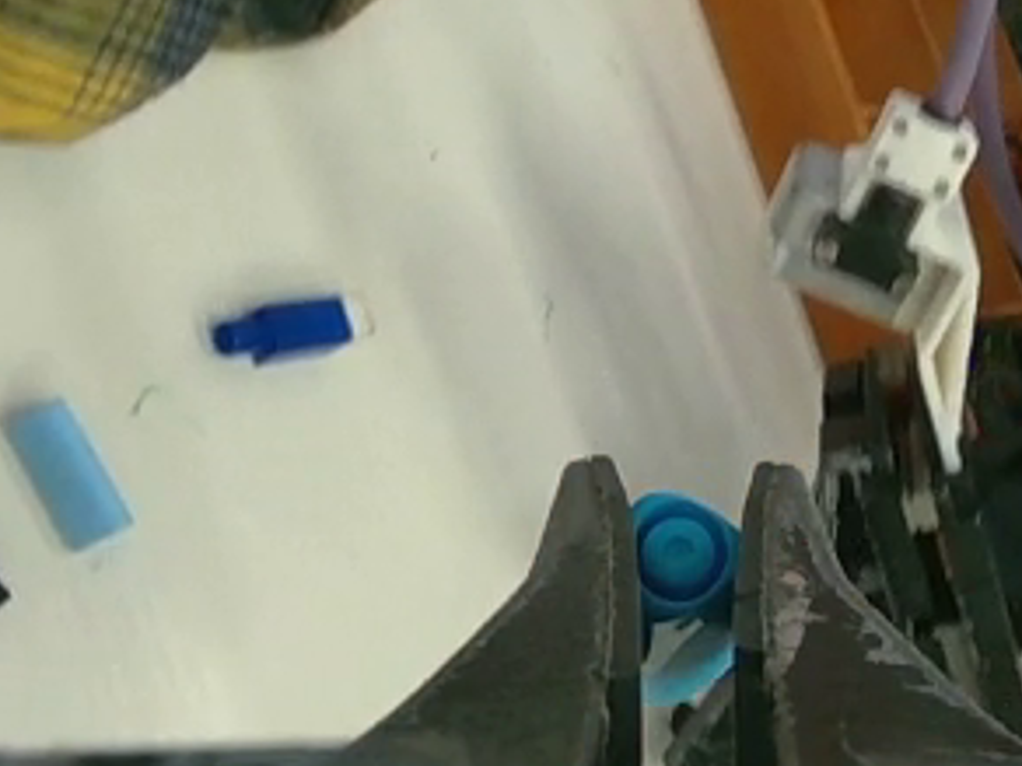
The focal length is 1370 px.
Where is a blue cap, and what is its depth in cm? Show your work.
Pixel: (54, 452)
Edge pixels: (31, 406), (102, 539)
Size in pixels = sqrt((102 - 31)**2 + (539 - 406)**2) = 151 px
Real size ~ 3.1 cm
Distance = focal length * real size / size in pixels = 1370 * 3.1 / 151 = 28.1 cm
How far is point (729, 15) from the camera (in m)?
0.53
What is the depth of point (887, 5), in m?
0.58
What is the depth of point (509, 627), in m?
0.10
